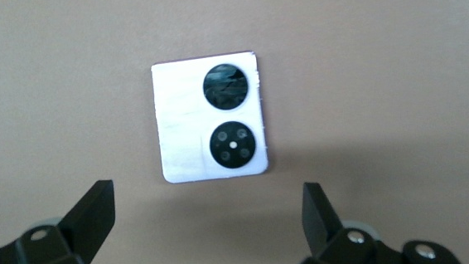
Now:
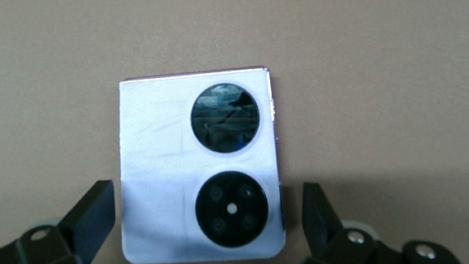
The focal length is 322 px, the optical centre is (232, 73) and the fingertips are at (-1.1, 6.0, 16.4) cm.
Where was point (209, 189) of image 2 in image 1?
[217, 133]
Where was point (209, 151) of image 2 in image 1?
[216, 109]
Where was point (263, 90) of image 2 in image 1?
[250, 67]
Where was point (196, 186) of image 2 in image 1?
[209, 132]
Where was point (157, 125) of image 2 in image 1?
[180, 94]
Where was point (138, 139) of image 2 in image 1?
[168, 103]
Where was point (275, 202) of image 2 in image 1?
[261, 139]
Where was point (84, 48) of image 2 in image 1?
[119, 41]
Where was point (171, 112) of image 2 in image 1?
[189, 85]
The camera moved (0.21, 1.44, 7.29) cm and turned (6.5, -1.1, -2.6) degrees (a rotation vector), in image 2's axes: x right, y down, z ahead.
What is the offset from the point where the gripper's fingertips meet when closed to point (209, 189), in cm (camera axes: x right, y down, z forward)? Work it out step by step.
In image 1: (217, 133)
Lens distortion: small
Corrected for the turn = (217, 133) rotated by (-6.5, 1.1, 2.6) degrees = (219, 171)
Shift in y = 171 − 189 = -18 px
Pixels from centre = 171 − 73 = 98 px
Depth = (focal length × move down − pixels from centre × move ahead) / shift = (322 × 1.44 − 98 × 7.29) / (-18) = (463.68 − 714.42) / (-18) = -250.74 / (-18) = 13.9 cm
Right of the camera = (x − centre x) × depth / focal length = (209 − 232) × 13.9 / 322 = -1.0 cm
Down from the camera = (y − centre y) × depth / focal length = (189 − 73) × 13.9 / 322 = 5.0 cm
Offset = (right, down, depth) − fingertips = (-1.0, 5.0, 13.9) − (-1.1, 6.0, 16.4) = (0.1, -1.0, -2.5) cm
Would the fingertips close on that exact spot? maybe
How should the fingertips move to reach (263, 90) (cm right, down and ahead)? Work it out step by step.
In image 1: (250, 67)
Lens distortion: small, but the point shifts too little to triangulate reliably
Depth by eye ≈ 15.5 cm
Right of the camera = (x − centre x) × depth / focal length = (263 − 232) × 15.5 / 322 = 1.5 cm
Down from the camera = (y − centre y) × depth / focal length = (90 − 73) × 15.5 / 322 = 0.8 cm
Offset = (right, down, depth) − fingertips = (1.5, 0.8, 15.5) − (-1.1, 6.0, 16.4) = (2.6, -5.2, -0.9) cm
Would the fingertips close on that exact spot? no
